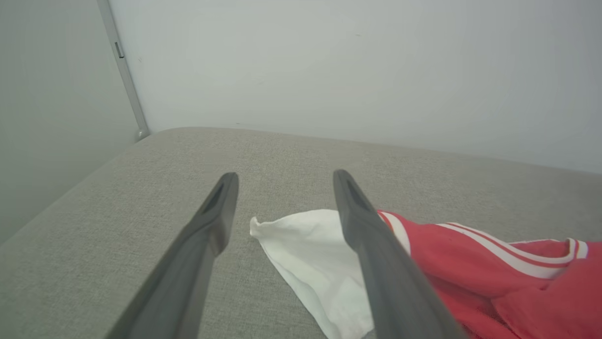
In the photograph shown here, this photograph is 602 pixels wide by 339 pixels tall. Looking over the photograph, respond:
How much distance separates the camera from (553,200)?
0.31m

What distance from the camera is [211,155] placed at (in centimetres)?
36.6

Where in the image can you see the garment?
[308,247]

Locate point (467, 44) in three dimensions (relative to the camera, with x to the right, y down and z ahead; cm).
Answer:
(33.1, -24.7, 46.3)

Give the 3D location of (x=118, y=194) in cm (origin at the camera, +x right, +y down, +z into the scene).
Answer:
(-22.6, 3.1, 29.1)

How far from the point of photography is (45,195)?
0.43m

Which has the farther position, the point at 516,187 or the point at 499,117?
the point at 499,117

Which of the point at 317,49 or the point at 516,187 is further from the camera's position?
the point at 317,49

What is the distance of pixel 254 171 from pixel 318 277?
0.17 meters

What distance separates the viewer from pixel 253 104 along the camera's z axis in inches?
23.54

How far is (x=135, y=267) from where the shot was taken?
212 millimetres

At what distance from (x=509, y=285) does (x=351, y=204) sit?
17.2cm

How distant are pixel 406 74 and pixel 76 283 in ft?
1.98

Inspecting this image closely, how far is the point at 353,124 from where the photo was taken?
58.9 cm

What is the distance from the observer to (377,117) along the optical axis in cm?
57.0

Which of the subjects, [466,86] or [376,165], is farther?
[466,86]

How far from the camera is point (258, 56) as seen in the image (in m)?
0.53

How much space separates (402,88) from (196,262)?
56.2 cm
